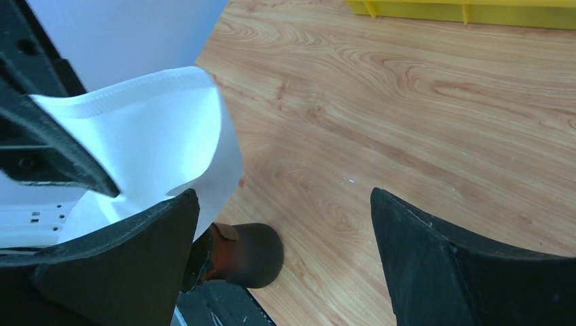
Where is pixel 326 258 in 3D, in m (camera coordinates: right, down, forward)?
(0.052, 0.121, 0.364)

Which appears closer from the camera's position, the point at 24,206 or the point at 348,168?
the point at 348,168

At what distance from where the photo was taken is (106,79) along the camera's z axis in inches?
25.08

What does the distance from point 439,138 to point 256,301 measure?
32.0 cm

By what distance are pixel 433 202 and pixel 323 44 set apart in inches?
11.73

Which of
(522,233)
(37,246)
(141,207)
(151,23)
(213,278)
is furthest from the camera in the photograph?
(151,23)

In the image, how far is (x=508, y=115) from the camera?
0.29 m

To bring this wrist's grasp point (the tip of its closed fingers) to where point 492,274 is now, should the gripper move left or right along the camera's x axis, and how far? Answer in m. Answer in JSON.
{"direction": "right", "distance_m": 0.050}

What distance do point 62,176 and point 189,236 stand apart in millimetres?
80

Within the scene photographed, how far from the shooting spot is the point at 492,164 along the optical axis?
0.29m

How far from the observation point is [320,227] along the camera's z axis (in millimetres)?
382

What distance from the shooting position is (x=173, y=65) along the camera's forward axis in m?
0.71

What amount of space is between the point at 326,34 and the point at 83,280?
484mm

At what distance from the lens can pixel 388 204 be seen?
0.12 m

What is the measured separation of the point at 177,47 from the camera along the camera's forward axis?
702 mm

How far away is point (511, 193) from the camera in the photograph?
0.896ft

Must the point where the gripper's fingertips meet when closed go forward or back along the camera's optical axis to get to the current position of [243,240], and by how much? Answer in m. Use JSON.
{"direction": "forward", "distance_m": 0.211}

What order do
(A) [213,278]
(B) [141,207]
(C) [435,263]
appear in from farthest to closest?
(A) [213,278] > (B) [141,207] > (C) [435,263]

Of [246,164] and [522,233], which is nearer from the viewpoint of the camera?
[522,233]

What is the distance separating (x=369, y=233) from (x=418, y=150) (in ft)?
0.37

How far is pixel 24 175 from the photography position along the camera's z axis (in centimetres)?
15.7

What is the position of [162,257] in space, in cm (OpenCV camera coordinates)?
(-4.5, 3.5, 10.6)

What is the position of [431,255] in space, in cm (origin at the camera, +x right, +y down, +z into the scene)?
(4.4, 2.8, 8.8)

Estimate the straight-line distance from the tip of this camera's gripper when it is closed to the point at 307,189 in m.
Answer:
0.26

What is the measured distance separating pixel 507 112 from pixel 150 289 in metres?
0.35

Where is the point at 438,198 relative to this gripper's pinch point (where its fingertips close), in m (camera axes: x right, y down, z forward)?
(0.169, 0.022, 0.159)

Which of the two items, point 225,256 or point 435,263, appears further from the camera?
point 225,256
